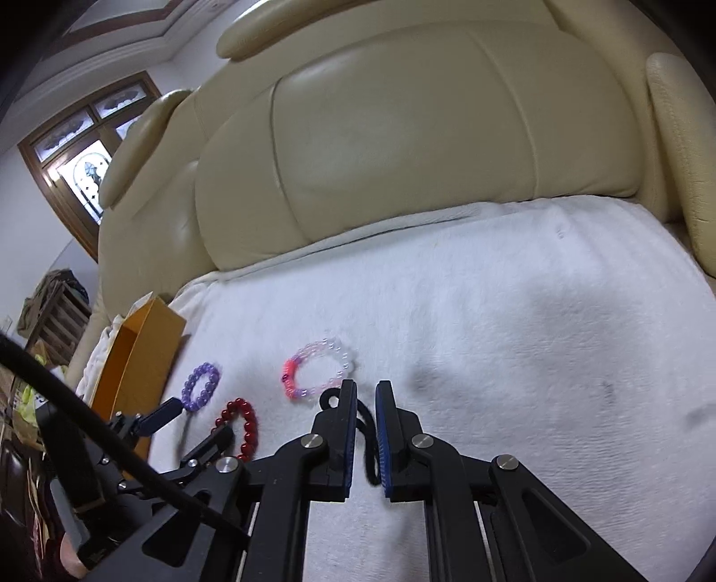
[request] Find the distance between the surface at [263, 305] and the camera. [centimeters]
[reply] Its depth is about 29.0 cm.
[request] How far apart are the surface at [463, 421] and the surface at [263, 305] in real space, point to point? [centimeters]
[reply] Somewhere around 23.6 cm.
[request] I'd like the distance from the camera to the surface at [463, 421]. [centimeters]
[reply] About 13.6 cm from the camera.
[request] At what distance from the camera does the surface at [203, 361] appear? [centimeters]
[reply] Maybe 27.4 cm.
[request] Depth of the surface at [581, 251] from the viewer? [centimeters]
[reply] Approximately 16.3 cm.
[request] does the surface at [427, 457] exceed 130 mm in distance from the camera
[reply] No.
